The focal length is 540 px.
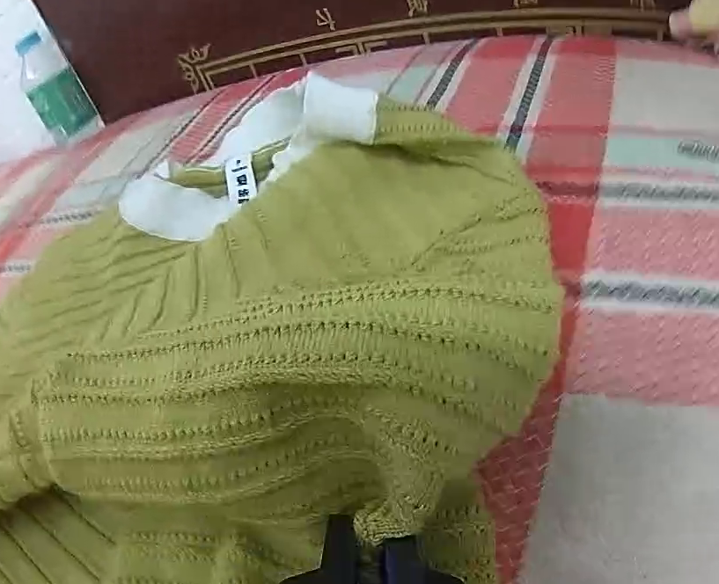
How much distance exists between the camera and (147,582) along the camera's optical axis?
4.89 inches

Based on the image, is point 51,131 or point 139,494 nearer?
point 139,494

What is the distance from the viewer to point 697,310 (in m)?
0.140

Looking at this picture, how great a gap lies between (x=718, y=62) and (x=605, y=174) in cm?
13.0

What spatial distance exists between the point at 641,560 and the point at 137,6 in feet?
1.756

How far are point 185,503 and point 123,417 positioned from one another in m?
0.026

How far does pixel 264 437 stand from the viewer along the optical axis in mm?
110

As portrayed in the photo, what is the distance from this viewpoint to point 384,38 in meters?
0.370

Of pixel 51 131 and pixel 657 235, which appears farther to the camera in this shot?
pixel 51 131

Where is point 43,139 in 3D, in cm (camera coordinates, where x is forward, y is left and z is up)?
(64.8, 43.7, 23.2)

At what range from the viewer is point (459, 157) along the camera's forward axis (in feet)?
0.673

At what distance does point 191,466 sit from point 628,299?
13.3 cm

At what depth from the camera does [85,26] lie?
1.510 feet

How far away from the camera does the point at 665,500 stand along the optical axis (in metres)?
0.108

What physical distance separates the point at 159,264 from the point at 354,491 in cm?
17.2

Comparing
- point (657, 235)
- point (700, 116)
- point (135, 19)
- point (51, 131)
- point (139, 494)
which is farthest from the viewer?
point (51, 131)

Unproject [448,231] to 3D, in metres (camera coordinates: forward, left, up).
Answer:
(0.183, -0.030, 0.021)

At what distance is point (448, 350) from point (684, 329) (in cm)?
8.5

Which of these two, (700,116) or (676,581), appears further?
(700,116)

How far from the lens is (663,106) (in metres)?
0.211

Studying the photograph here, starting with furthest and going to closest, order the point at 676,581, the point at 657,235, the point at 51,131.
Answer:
the point at 51,131, the point at 657,235, the point at 676,581

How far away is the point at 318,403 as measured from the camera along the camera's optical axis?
10.7 cm

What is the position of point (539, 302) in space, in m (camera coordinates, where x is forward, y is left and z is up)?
(0.112, -0.038, -0.001)
